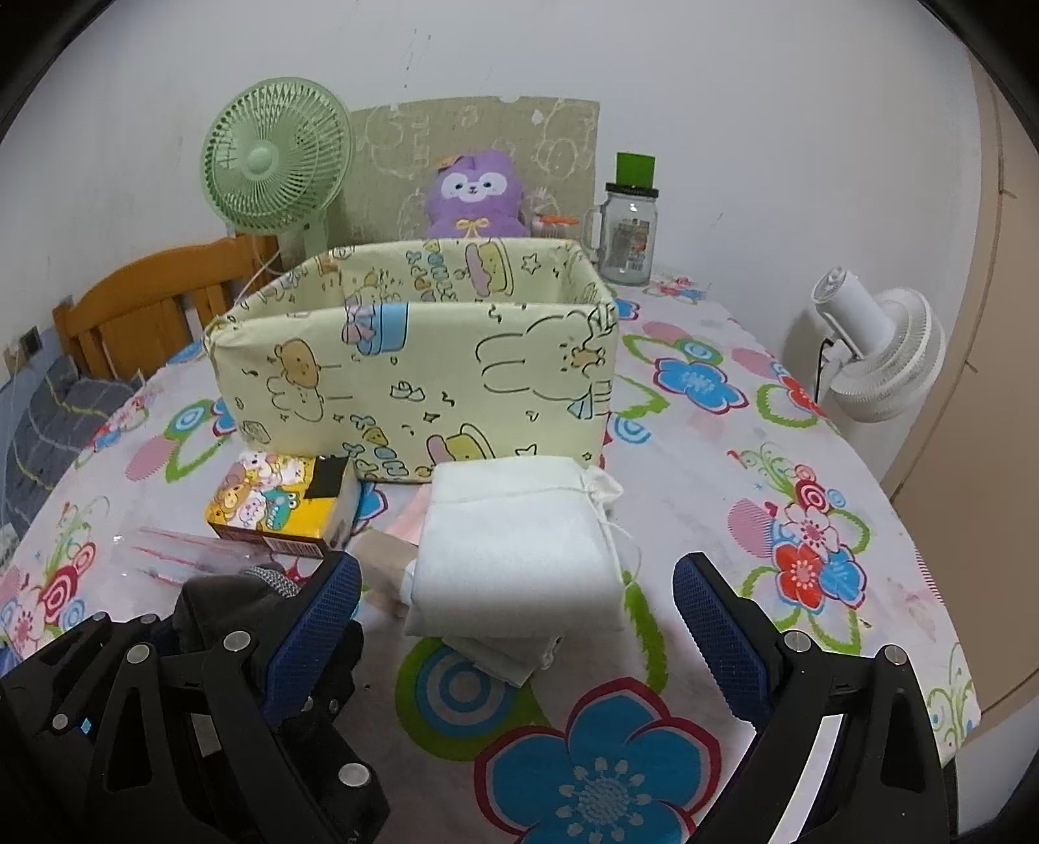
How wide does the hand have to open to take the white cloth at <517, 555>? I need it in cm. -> I'd put it at 7 centimetres.
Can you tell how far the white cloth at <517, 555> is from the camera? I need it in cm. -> Maybe 13 centimetres.
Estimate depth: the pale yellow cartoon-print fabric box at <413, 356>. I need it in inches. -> Depth: 6 inches.
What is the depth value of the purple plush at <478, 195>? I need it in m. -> 0.46 metres.
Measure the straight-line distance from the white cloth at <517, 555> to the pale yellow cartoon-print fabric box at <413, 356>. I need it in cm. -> It comes to 9 centimetres.
